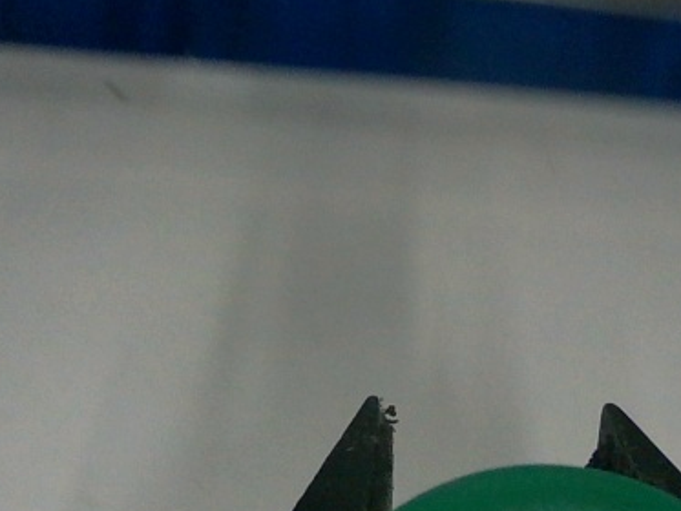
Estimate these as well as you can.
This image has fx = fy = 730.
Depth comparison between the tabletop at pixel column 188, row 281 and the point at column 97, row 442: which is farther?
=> the tabletop at pixel column 188, row 281
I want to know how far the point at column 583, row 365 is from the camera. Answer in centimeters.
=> 24.8 cm
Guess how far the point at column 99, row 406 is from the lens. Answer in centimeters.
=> 24.5 cm
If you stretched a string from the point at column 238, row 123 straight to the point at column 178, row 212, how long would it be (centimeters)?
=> 5.6 cm
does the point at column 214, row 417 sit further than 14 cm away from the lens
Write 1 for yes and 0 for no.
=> 1
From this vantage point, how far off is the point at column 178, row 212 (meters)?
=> 0.296 m
